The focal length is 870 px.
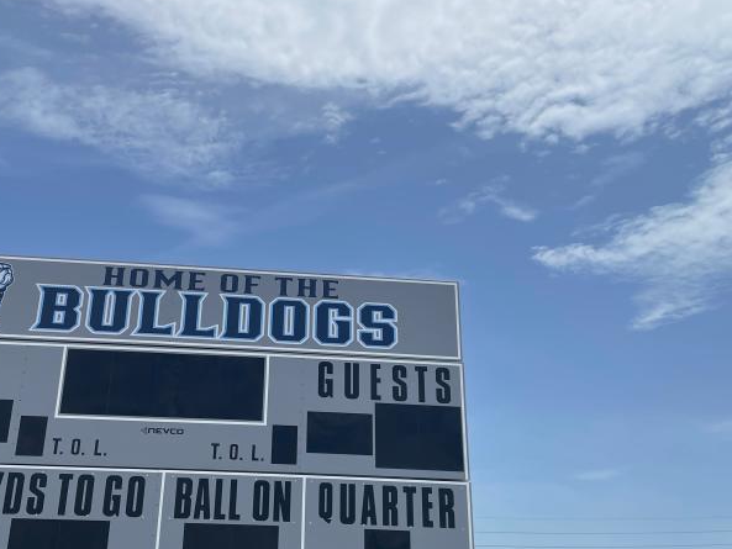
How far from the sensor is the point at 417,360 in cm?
1748

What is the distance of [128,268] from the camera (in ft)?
57.9

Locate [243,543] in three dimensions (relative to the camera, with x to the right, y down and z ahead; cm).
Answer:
(-220, 485, 1535)

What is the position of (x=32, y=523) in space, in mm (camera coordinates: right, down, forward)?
(-5907, 4426, 14936)

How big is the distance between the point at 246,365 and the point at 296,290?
6.64ft

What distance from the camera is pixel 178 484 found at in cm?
1563

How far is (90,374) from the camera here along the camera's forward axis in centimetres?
1633

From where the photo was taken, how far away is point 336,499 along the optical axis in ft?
52.1

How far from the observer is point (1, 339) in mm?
16354

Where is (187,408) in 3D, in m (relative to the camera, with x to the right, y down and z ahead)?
(-3.41, 2.57, 16.29)

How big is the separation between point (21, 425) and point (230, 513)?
420cm

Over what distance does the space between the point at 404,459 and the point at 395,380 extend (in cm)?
160

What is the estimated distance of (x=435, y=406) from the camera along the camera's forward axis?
17031mm

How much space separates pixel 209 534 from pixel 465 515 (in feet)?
15.6

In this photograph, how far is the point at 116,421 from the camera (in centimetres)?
1595

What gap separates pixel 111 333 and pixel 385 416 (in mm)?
5600

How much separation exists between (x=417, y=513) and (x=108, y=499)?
5677 mm

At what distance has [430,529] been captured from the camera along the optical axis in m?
16.0
